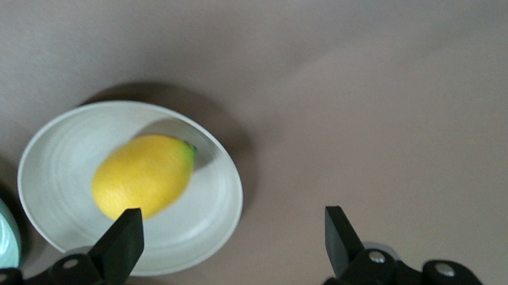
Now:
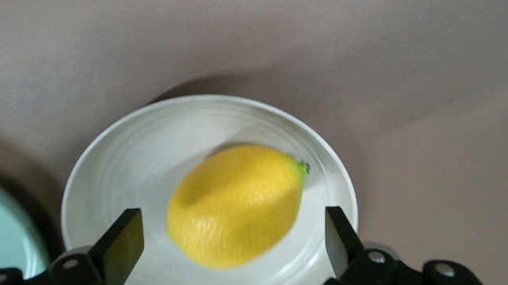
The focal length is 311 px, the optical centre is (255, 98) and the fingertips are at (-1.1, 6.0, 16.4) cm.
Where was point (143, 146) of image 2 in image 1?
[79, 138]
